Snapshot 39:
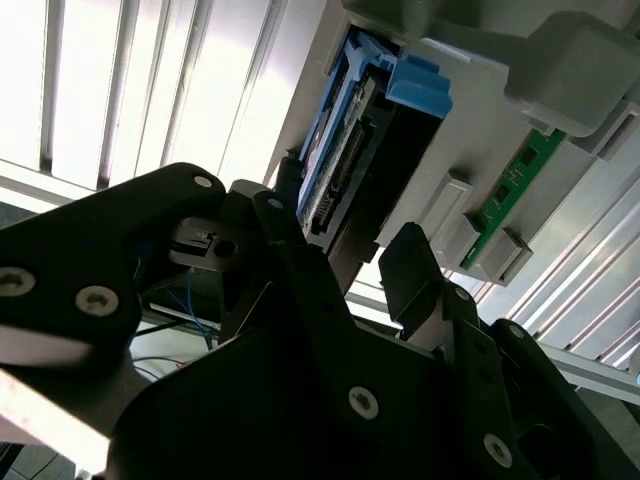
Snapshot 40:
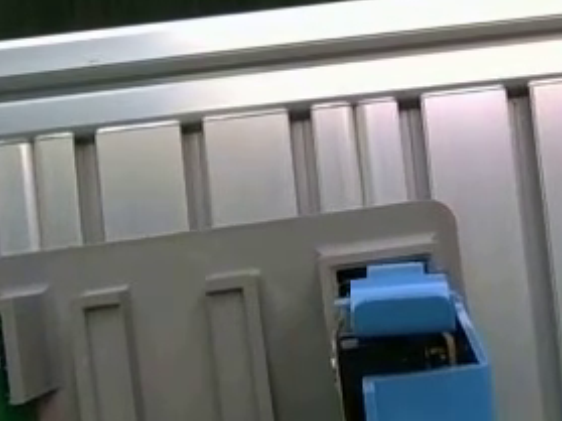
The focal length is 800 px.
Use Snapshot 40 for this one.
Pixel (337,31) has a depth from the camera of 28.7 centimetres.
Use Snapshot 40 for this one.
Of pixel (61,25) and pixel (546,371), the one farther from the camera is pixel (61,25).
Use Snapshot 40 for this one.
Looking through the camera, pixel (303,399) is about 27.8 centimetres away.
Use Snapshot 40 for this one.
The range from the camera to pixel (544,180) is 27.9 centimetres.
